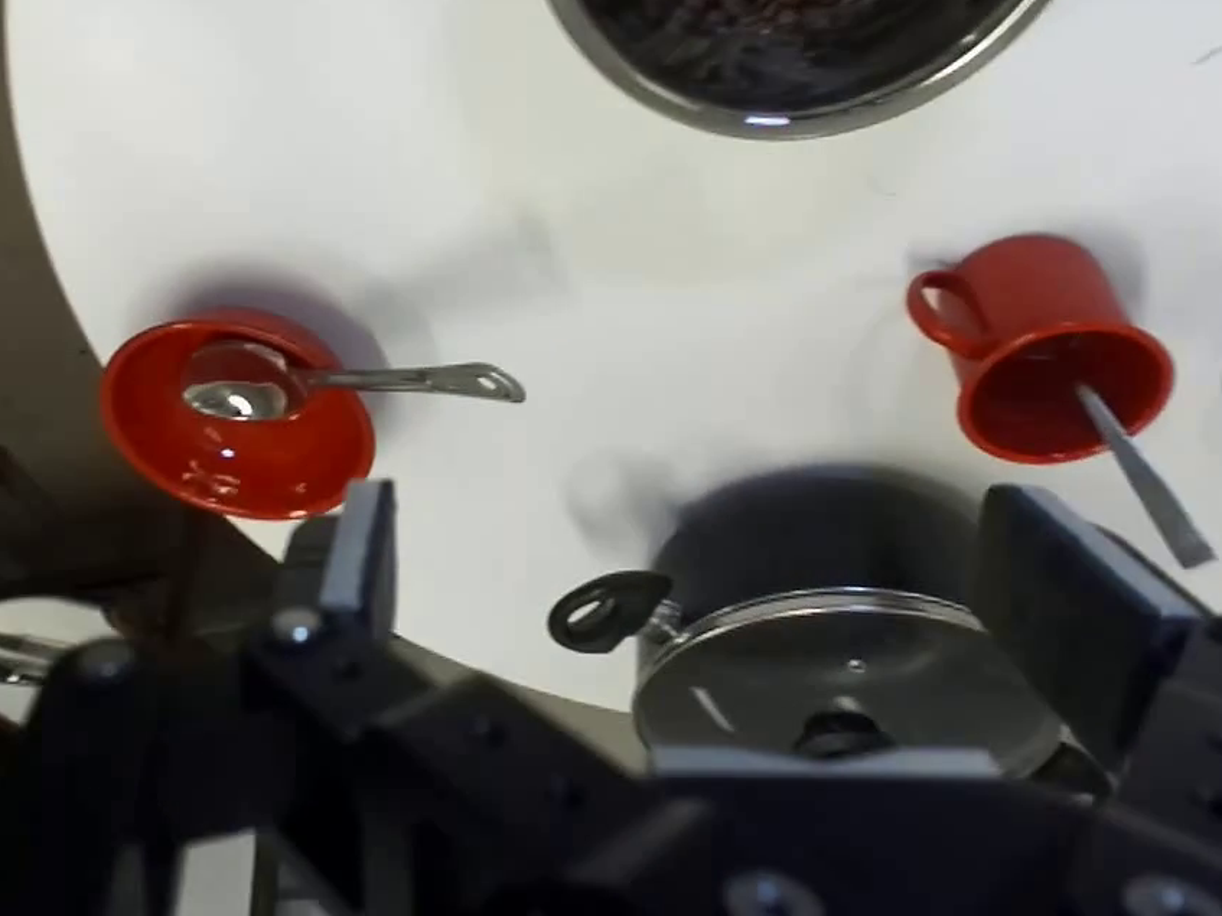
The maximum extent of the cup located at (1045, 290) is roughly 4.6 inches.
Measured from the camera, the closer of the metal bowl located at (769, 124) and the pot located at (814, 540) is the metal bowl.
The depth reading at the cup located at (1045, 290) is 18.7 inches.
